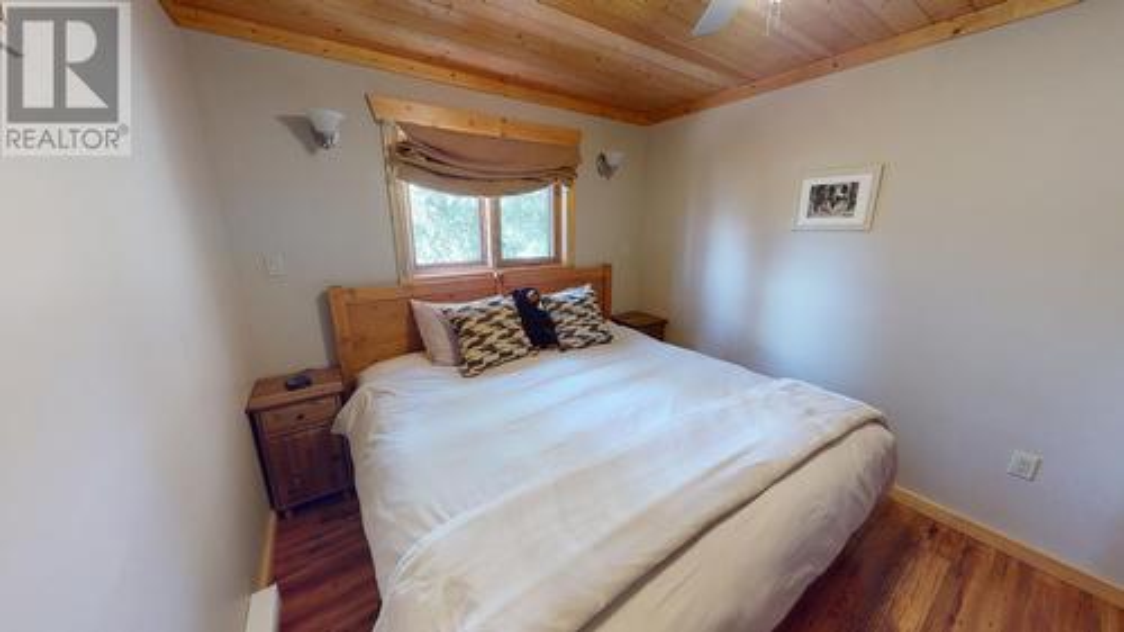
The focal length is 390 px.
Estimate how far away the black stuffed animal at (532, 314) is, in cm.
240.2
